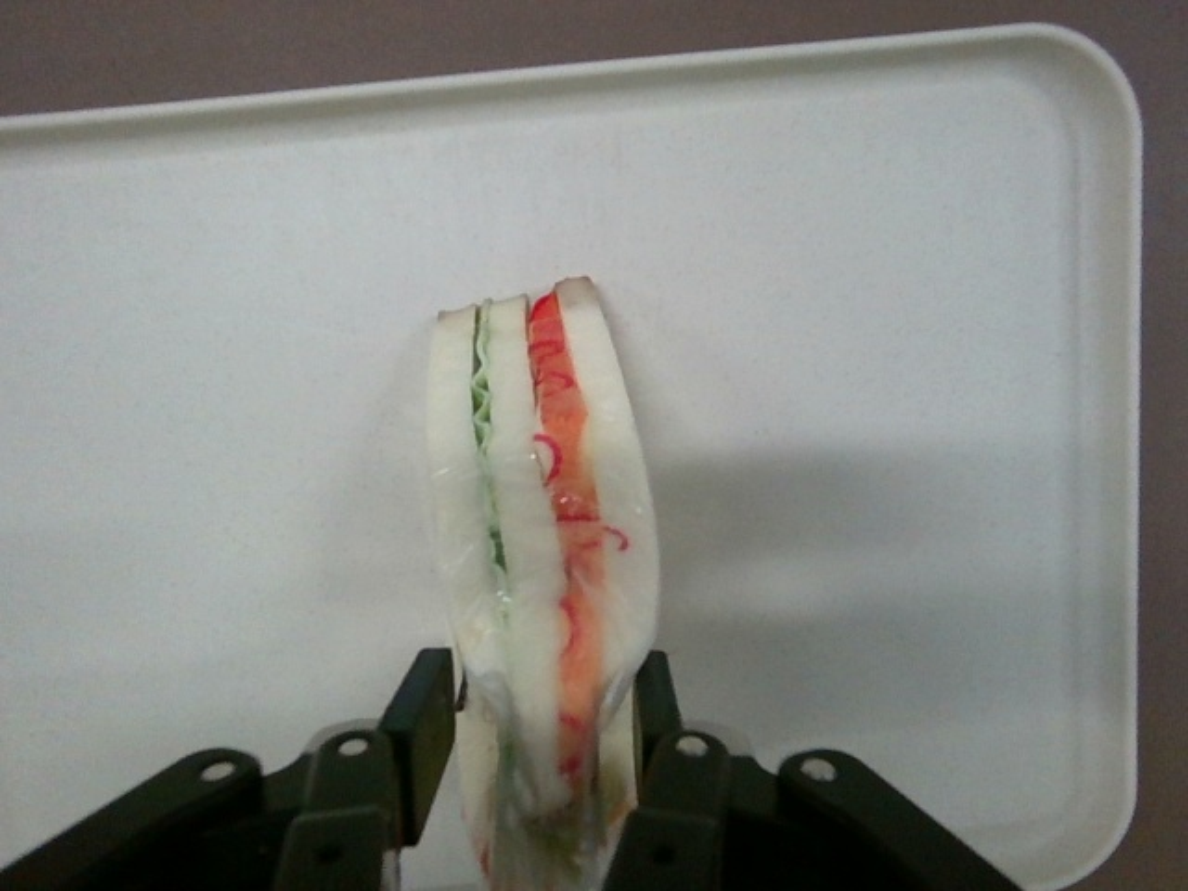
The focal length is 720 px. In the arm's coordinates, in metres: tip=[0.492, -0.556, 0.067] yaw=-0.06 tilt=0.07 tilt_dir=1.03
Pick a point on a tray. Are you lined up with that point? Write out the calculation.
Tray: pixel (893, 279)
Spot straight below the gripper: (545, 685)
Offset right in the image ≈ 0.103 m
Offset up in the image ≈ 0.098 m
Image right, in the arm's axes = (cos(yaw), sin(yaw)) = (cos(-0.06), sin(-0.06)) = (0.998, -0.060)
Image up, in the arm's axes = (-sin(yaw), cos(yaw)) = (0.060, 0.998)
Move = offset right · image right + offset up · image up = 0.103 · (0.998, -0.060) + 0.098 · (0.060, 0.998) = (0.109, 0.092) m
Goal = tip + move = (0.492, -0.556) + (0.109, 0.092) = (0.601, -0.464) m
Distance to move = √(0.109² + 0.092²) = 0.143 m
Lined up (within 0.02 m)? 0.143 ≥ 0.02, so no
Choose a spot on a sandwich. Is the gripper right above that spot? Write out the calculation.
Sandwich: pixel (541, 483)
Spot straight below the gripper: (545, 685)
Offset right in the image ≈ -0.001 m
Offset up in the image ≈ 0.046 m
Image right, in the arm's axes = (cos(yaw), sin(yaw)) = (cos(-0.06), sin(-0.06)) = (0.998, -0.060)
Image up, in the arm's axes = (-sin(yaw), cos(yaw)) = (0.060, 0.998)
Move = offset right · image right + offset up · image up = -0.001 · (0.998, -0.060) + 0.046 · (0.060, 0.998) = (0.002, 0.046) m
Goal = tip + move = (0.492, -0.556) + (0.002, 0.046) = (0.494, -0.510) m
Distance to move = √(0.002² + 0.046²) = 0.046 m
Lined up (within 0.02 m)? 0.046 ≥ 0.02, so no
